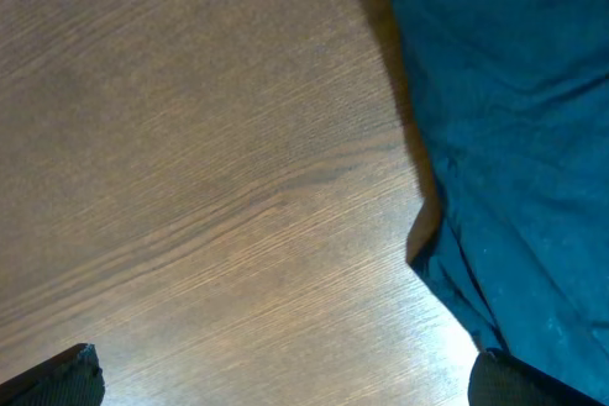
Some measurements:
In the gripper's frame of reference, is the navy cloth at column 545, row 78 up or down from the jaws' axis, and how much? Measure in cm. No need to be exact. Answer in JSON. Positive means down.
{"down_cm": -5}
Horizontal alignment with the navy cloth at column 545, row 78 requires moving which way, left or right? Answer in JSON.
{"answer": "right"}
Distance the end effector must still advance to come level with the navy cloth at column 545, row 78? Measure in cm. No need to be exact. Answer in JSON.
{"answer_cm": 21}
